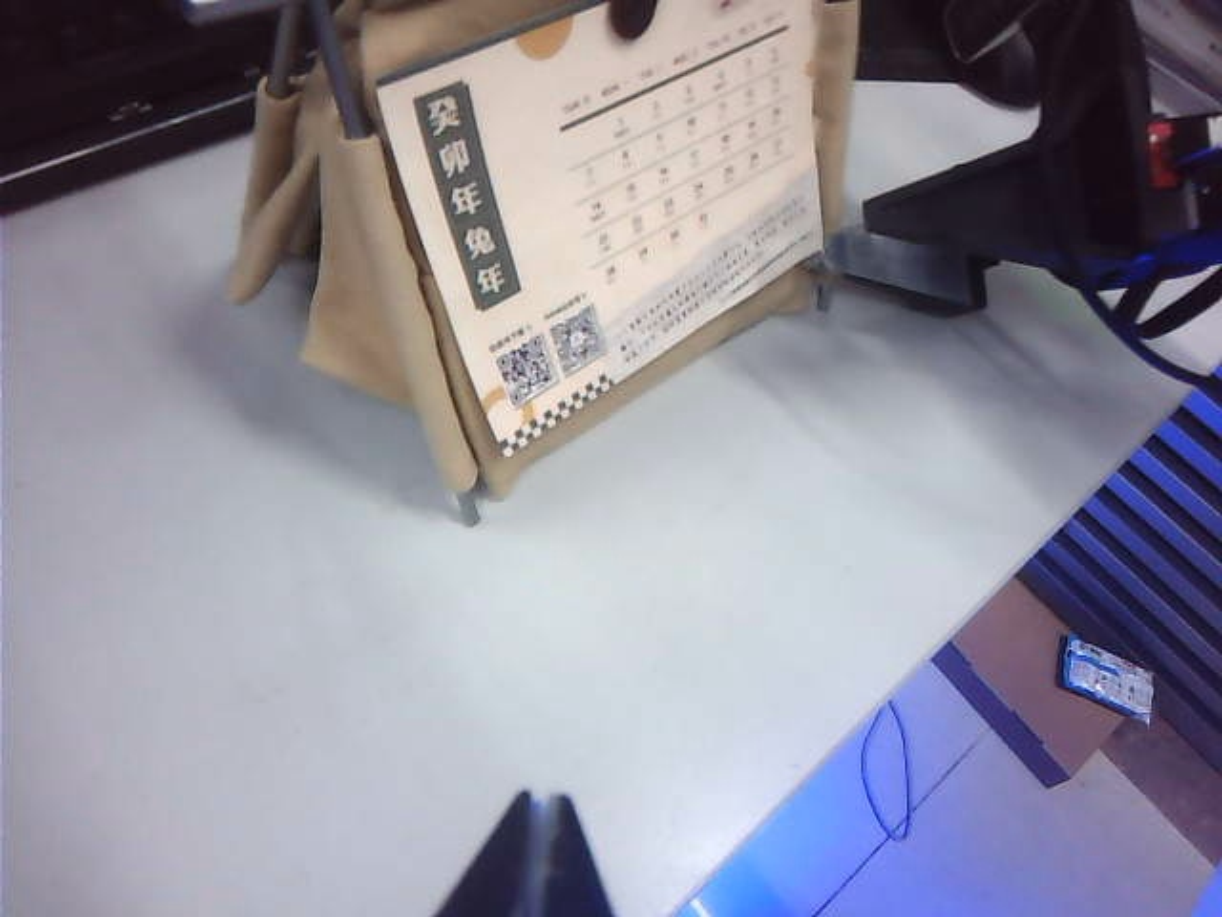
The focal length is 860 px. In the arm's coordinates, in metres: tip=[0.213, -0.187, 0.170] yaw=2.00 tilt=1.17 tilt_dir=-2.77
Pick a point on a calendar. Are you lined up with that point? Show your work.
Calendar: at (608, 190)
Going straight down, the gripper lands: below the image
Offset right in the image ≈ 0.009 m
Offset up in the image ≈ 0.195 m
Image right, in the arm's axes = (cos(yaw), sin(yaw)) = (cos(2.00), sin(2.00)) = (-0.416, 0.909)
Image up, in the arm's axes = (-sin(yaw), cos(yaw)) = (-0.909, -0.416)
Move = offset right × image right + offset up × image up = 0.009 × (-0.416, 0.909) + 0.195 × (-0.909, -0.416) = (-0.181, -0.073) m
Goal = tip + move = (0.213, -0.187) + (-0.181, -0.073) = (0.032, -0.260) m
Distance to move = √((-0.181)² + (-0.073)²) = 0.195 m
Lined up (within 0.02 m)? 0.195 ≥ 0.02, so no
